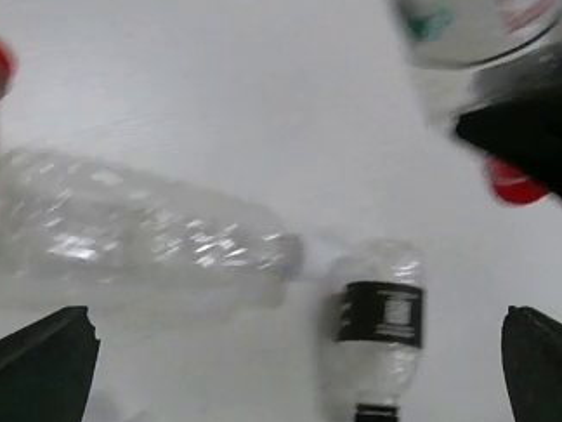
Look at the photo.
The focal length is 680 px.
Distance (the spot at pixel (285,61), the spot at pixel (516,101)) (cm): 28
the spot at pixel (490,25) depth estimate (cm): 23
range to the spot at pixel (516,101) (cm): 26
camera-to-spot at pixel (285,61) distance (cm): 52
